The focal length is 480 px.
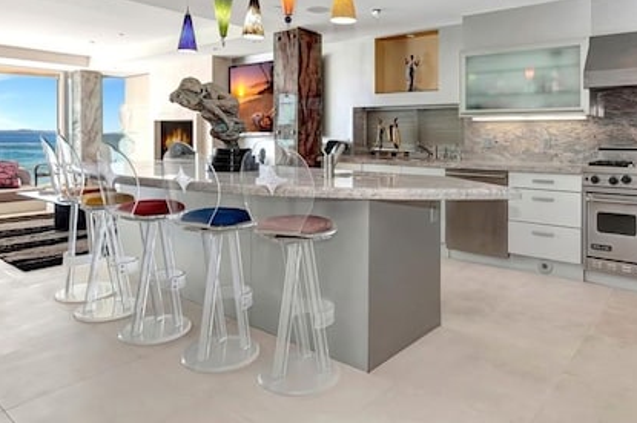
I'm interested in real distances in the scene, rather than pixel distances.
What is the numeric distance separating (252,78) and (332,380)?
5.86 meters

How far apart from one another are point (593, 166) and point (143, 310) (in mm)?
3455

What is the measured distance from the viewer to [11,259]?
4751 millimetres

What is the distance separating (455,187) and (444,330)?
1.18m

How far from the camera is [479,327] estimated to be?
293 cm

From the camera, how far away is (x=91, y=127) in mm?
9389

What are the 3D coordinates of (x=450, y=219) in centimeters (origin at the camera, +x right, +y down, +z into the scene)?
(128, 8, 453)

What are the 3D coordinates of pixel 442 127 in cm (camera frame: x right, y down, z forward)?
(143, -96, 530)

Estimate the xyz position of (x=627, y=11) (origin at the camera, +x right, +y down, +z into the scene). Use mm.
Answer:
(2479, -1609, 3548)

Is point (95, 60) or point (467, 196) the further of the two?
point (95, 60)

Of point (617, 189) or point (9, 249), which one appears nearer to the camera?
point (617, 189)

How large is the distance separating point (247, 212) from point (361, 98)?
140 inches

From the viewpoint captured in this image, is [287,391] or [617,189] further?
[617,189]

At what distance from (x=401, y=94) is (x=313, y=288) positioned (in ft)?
11.4

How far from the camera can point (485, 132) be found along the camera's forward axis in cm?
479

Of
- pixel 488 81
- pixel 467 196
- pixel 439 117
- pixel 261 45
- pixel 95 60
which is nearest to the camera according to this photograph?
pixel 467 196

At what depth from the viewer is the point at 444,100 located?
487 cm

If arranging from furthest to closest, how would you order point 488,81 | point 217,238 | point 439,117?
point 439,117 > point 488,81 > point 217,238

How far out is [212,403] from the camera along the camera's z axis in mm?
2161

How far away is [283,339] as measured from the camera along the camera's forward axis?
7.51ft

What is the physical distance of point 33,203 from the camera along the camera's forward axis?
25.5 ft

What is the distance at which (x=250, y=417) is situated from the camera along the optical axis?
204 cm

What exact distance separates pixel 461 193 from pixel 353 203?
576 millimetres
